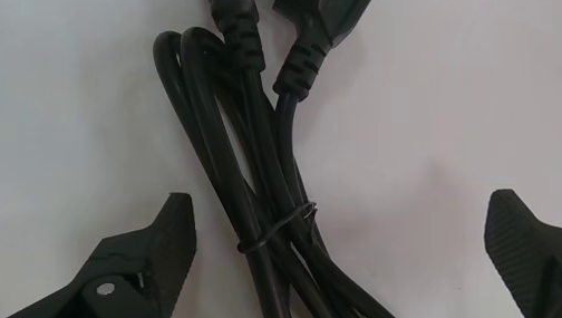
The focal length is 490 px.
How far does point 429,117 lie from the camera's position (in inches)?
7.23

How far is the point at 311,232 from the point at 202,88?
5.5 cm

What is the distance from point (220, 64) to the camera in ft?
0.51

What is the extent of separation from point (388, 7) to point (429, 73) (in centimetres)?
3.0

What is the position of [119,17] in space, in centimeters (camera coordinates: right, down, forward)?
(-5.1, -4.5, 16.0)

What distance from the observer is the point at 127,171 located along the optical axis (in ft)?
0.51

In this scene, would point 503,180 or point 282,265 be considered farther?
point 503,180

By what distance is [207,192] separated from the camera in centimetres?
15.9

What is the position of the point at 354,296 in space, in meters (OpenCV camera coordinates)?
(0.022, 0.042, 0.146)

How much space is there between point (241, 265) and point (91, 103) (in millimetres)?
69

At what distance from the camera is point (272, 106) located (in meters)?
0.16

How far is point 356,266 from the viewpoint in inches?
6.60

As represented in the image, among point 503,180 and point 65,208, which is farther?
point 503,180

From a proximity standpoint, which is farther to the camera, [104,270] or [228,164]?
[228,164]

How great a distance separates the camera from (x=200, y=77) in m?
0.15

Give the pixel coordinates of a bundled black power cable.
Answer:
[268, 199]

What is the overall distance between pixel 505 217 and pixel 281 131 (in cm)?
7.2

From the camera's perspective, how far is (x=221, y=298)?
155mm
